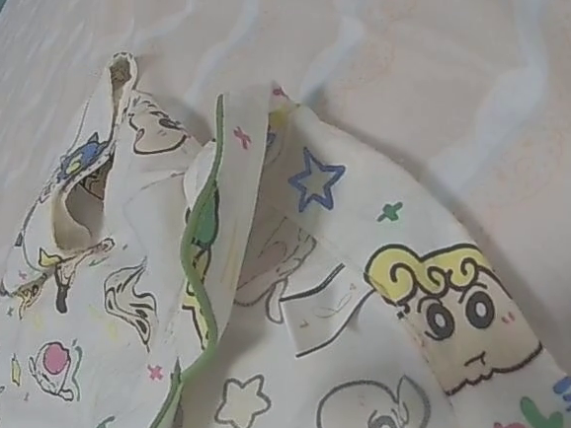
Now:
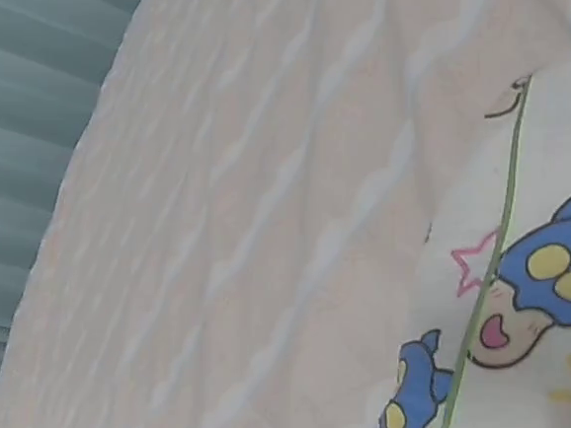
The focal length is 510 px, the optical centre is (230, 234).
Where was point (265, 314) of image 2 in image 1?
[26, 198]
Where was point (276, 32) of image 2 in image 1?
[74, 17]
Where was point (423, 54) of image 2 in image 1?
[106, 50]
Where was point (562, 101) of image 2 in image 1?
[105, 85]
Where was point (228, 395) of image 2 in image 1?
[3, 249]
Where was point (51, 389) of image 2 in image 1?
out of view
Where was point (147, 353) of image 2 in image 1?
out of view
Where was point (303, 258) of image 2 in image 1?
[44, 165]
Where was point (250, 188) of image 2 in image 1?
[37, 122]
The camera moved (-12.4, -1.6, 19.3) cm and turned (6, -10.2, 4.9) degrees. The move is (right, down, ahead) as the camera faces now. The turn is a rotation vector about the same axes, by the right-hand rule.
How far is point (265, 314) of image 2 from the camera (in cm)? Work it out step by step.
Same point in image 1: (26, 198)
Lens distortion: too large to triangulate
Estimated depth: about 28.2 cm
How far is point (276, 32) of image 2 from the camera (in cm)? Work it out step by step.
Same point in image 1: (74, 17)
Lens distortion: too large to triangulate
Estimated depth: about 36.6 cm
